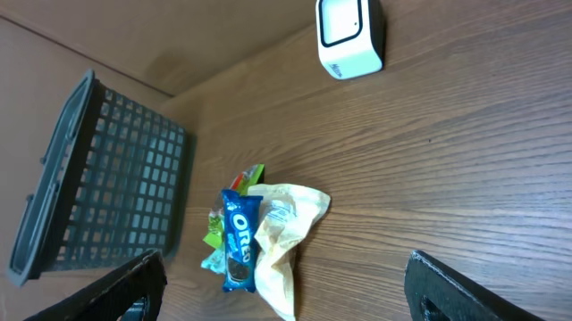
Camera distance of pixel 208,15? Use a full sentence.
The distance between the lens and pixel 208,15 is 24.9 inches.

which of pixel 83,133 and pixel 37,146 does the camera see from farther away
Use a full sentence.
Of pixel 83,133 and pixel 37,146, the camera is farther from pixel 37,146.

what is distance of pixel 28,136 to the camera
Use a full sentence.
Pixel 28,136 has a depth from the camera of 33.2 inches.

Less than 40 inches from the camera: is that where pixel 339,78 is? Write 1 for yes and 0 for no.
1

